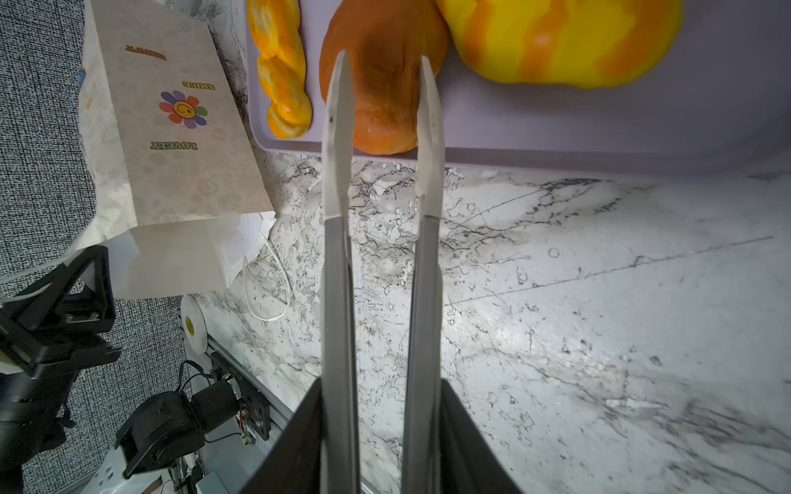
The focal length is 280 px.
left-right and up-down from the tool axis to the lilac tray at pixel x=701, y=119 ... 134 millimetres to the right, 77 millimetres up.
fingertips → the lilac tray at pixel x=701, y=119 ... 166 millimetres.
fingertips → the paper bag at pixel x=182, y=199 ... 247 millimetres.
